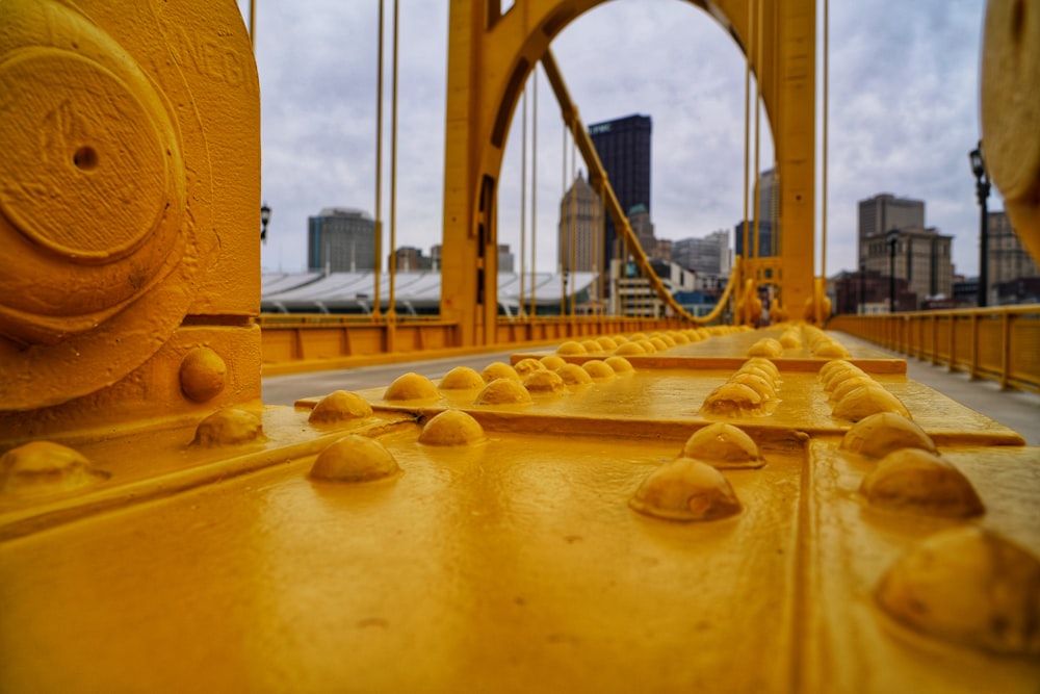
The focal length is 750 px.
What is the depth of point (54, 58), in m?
0.259
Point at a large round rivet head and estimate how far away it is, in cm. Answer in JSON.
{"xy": [920, 486], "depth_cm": 23.7}
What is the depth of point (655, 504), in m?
0.246
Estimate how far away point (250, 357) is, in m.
0.333
